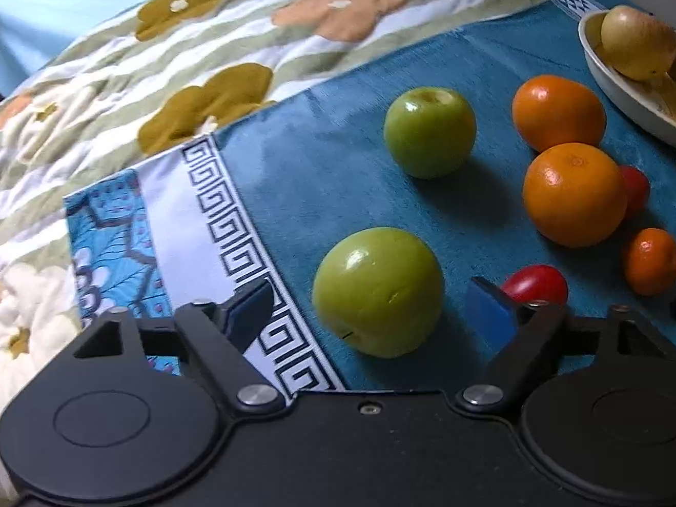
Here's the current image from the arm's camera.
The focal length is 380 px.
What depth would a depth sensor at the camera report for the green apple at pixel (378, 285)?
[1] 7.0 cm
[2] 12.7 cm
[2] 12.7 cm
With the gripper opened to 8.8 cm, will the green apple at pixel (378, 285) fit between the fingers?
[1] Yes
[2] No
[1] Yes
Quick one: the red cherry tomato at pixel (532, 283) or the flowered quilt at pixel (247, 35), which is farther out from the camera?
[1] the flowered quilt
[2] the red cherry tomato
[1] the flowered quilt
